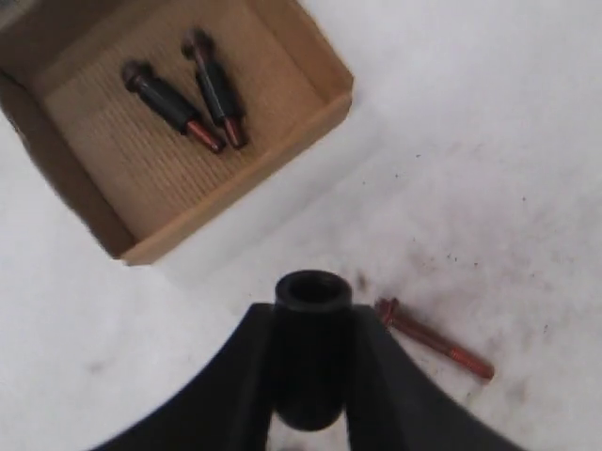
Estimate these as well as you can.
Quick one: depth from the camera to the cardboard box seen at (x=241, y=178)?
The cardboard box seen at (x=241, y=178) sits about 252 millimetres away.
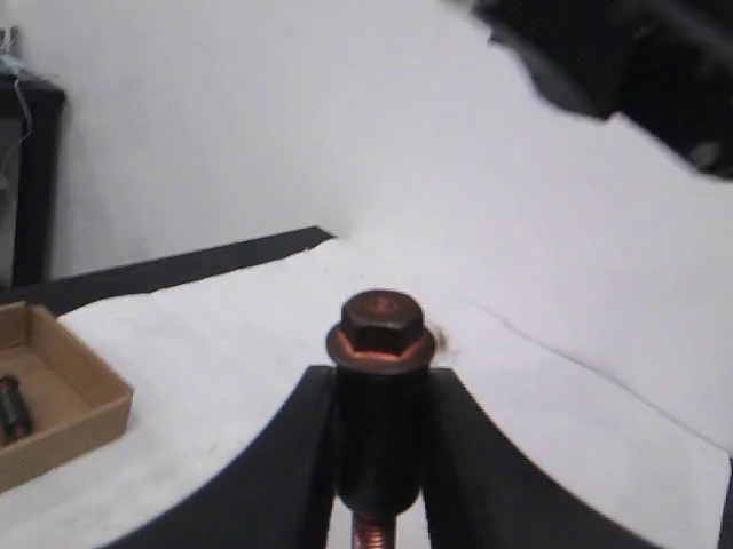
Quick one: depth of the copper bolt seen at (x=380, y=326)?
The copper bolt seen at (x=380, y=326) sits about 100 millimetres away.
